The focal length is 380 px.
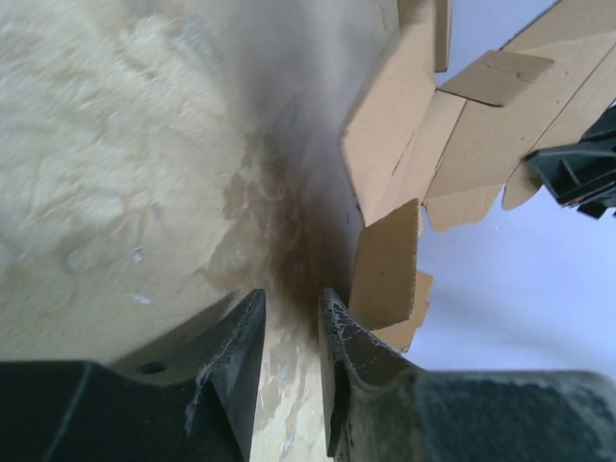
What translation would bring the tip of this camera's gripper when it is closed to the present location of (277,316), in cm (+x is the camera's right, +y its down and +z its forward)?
(-1.0, 1.8, 4.6)

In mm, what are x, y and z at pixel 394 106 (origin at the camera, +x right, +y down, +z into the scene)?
(35, -55, 161)

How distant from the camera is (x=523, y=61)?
0.671 ft

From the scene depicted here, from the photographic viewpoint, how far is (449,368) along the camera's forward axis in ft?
2.643

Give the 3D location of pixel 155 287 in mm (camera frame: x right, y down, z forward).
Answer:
(-47, 16, 111)

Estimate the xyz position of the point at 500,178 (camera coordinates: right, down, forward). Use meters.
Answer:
(0.180, -0.054, 0.358)

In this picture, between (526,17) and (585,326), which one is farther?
(585,326)

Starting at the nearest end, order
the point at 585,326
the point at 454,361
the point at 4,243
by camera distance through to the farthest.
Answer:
1. the point at 4,243
2. the point at 585,326
3. the point at 454,361

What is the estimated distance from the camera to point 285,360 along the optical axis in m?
0.208

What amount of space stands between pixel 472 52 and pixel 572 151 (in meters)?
0.420

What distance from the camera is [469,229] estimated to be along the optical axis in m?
0.741

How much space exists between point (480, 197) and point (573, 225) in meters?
0.433

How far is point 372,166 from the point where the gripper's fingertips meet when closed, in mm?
64

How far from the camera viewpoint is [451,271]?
30.38 inches

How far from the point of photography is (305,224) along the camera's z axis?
0.734ft

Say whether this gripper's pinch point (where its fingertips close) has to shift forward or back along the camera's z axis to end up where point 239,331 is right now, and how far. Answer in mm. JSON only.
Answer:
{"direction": "back", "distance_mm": 51}

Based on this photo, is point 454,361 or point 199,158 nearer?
point 199,158

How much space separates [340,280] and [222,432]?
235mm

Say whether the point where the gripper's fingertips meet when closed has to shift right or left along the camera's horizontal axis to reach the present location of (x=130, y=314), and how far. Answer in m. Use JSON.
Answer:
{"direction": "left", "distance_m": 0.042}

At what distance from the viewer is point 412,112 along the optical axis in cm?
18.2

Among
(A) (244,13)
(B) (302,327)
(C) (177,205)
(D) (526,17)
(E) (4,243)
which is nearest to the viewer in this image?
(E) (4,243)

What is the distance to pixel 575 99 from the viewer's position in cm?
28.3

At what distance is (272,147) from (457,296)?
704 millimetres

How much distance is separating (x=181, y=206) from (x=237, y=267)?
4.3 centimetres

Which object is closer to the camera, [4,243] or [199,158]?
[4,243]

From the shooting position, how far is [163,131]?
0.110 m

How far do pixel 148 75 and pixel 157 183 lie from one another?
30mm
